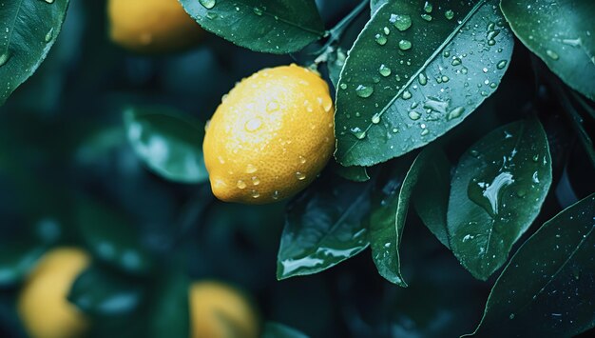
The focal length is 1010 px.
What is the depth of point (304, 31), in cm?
52.3
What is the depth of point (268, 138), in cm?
48.4
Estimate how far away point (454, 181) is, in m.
0.51
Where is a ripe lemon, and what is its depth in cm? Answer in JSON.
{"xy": [270, 135], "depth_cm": 48.4}
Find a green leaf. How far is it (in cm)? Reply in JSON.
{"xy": [498, 194], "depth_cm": 48.5}
